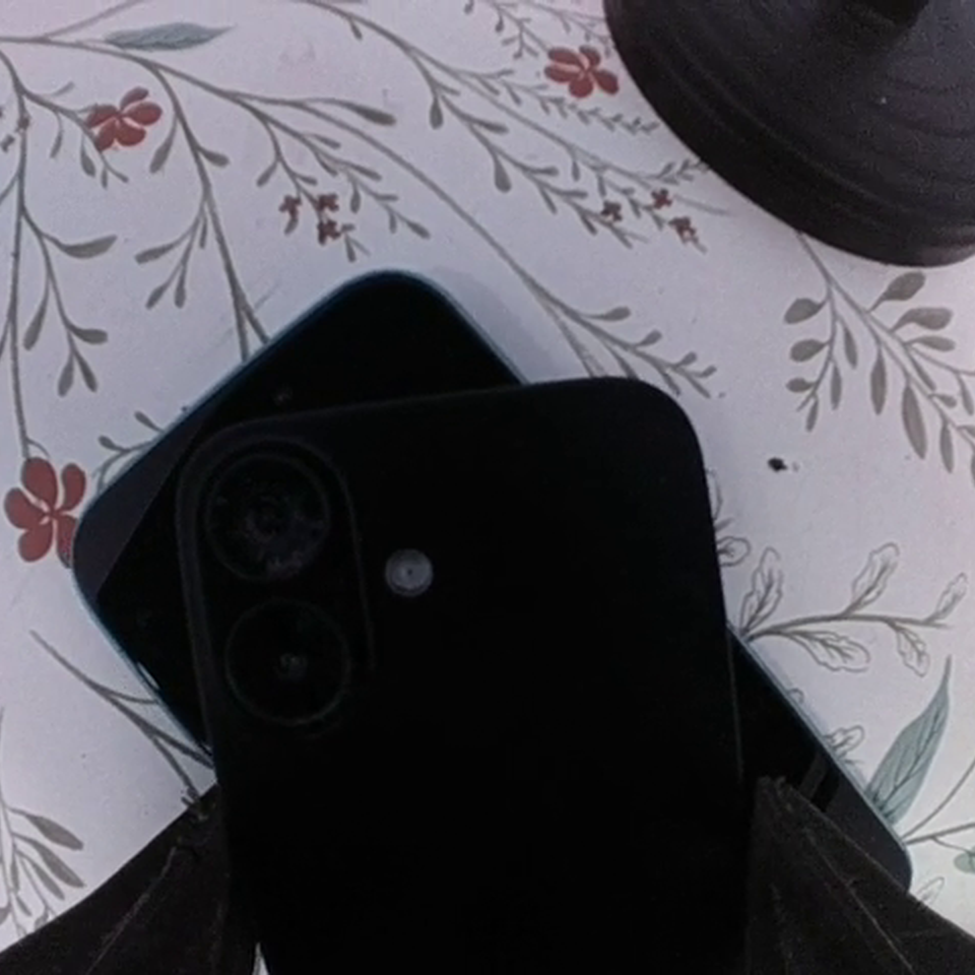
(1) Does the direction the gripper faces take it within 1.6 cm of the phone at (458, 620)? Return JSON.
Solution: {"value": false}
